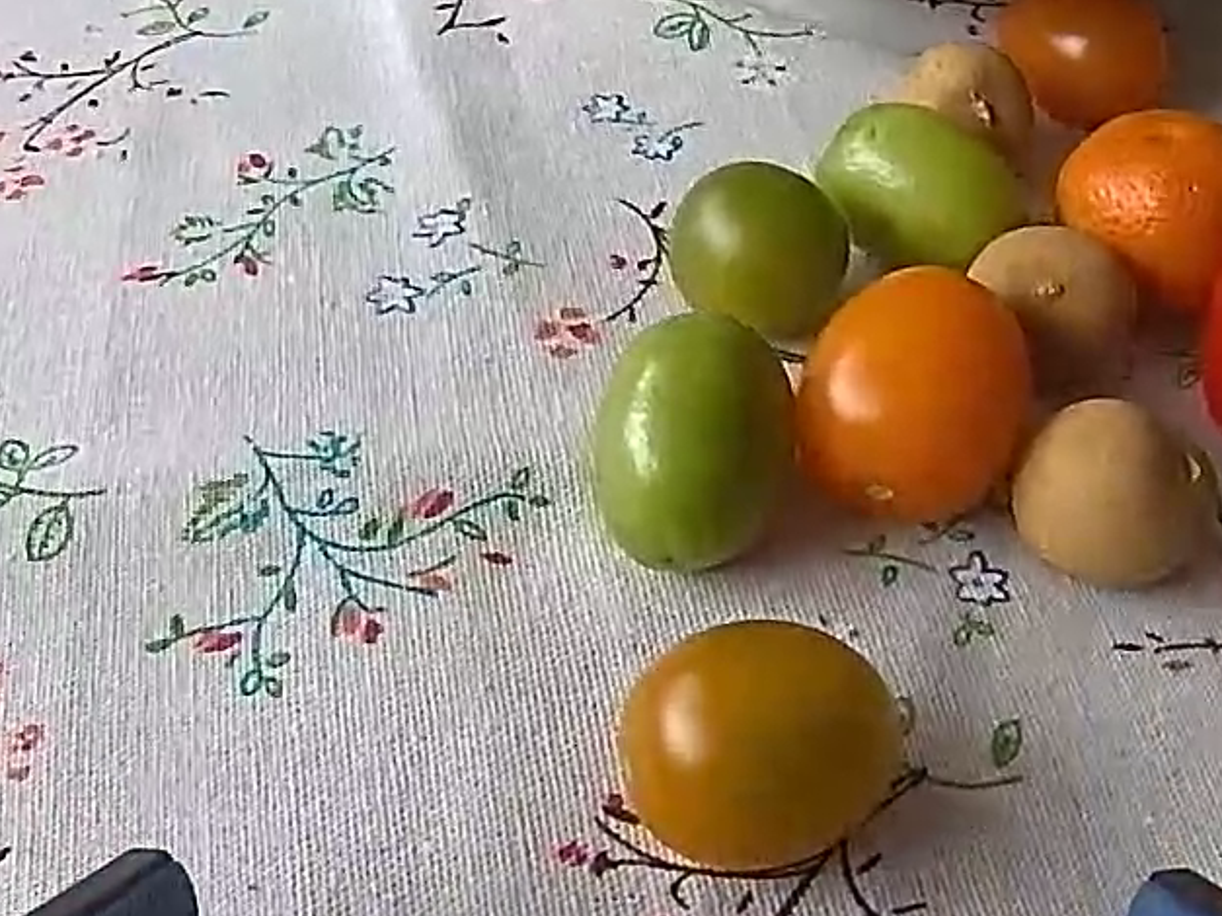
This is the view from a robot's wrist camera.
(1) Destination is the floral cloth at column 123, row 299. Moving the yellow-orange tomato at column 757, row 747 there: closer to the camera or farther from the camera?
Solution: farther
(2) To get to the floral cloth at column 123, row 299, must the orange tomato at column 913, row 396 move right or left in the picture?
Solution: left
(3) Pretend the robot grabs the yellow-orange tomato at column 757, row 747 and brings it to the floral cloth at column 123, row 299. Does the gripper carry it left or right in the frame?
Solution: left
